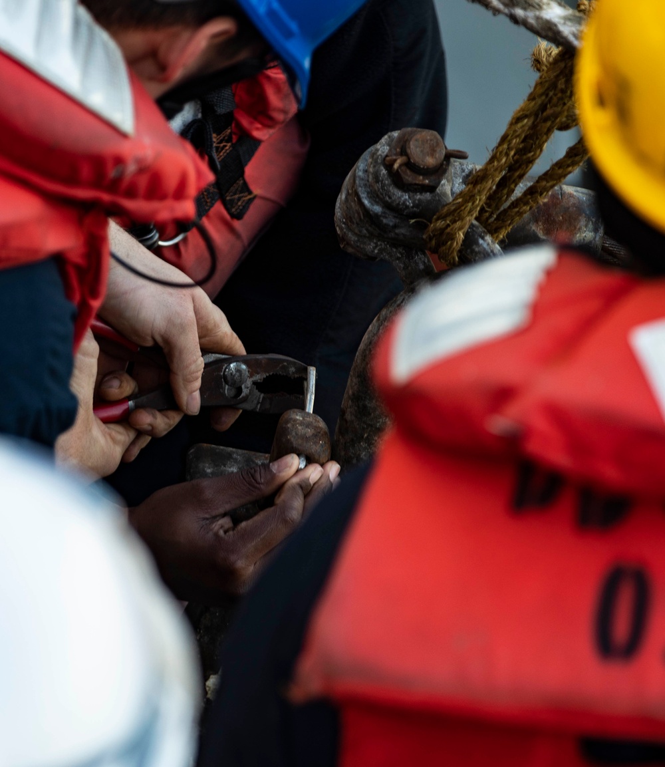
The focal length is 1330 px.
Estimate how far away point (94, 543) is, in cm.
55.0
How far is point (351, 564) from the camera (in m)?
0.60
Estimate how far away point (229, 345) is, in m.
1.11
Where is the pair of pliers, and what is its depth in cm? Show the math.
Position in the image: (216, 380)
Endpoints: (100, 345), (314, 386)
Size in pixels = sqrt((314 - 100)^2 + (386 - 345)^2) = 218 px
True size: about 17.9 cm
Distance = focal length * true size / size in pixels = 1330 * 17.9 / 218 = 109.2 cm
